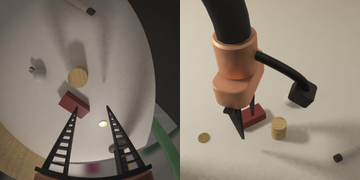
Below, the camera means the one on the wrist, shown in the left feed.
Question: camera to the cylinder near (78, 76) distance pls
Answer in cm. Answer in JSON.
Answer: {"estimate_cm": 11.6}

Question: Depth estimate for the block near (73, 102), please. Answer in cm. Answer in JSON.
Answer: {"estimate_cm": 15.8}

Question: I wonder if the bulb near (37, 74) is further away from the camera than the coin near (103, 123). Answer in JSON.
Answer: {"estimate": false}

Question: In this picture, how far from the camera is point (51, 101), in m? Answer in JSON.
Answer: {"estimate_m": 0.182}

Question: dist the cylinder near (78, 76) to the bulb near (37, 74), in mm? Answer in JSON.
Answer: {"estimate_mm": 85}

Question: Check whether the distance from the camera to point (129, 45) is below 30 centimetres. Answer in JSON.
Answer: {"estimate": true}

